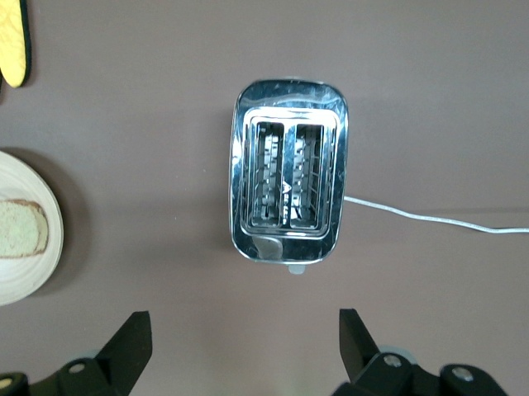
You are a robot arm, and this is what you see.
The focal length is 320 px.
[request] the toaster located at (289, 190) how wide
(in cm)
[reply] 15.2 centimeters
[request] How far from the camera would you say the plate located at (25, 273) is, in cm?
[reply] 61.3 centimeters
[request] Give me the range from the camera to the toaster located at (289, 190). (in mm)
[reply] 426 millimeters
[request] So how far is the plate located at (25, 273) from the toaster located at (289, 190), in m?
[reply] 0.554 meters
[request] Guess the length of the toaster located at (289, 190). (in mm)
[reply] 242 millimeters
